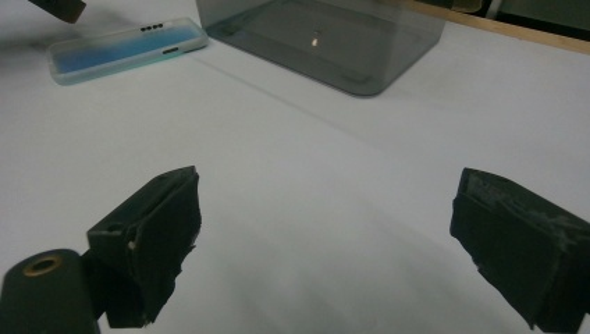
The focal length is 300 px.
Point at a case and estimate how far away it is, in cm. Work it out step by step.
Position in the image: (130, 48)
Edge pixels: (50, 66), (206, 35)
Apparent size = √((206 - 50)² + (66 - 35)²) = 159 px
Real size ≈ 15.4 cm
Depth = focal length × real size / apparent size = 300 × 15.4 / 159 = 29.1 cm
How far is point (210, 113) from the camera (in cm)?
24.2
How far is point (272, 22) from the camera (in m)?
0.262
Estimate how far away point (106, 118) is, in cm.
23.8
